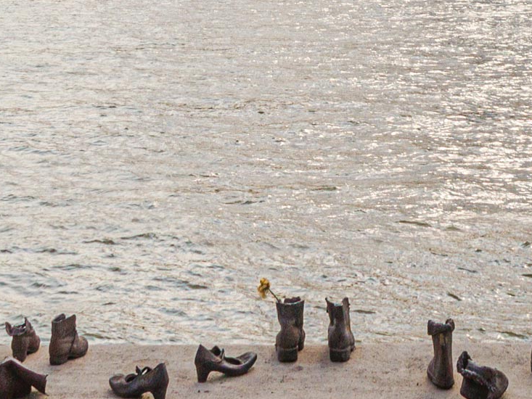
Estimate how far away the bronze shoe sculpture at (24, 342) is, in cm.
549.6
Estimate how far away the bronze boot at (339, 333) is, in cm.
537.5
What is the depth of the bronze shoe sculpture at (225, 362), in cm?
525.0
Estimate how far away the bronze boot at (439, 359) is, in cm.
500.8
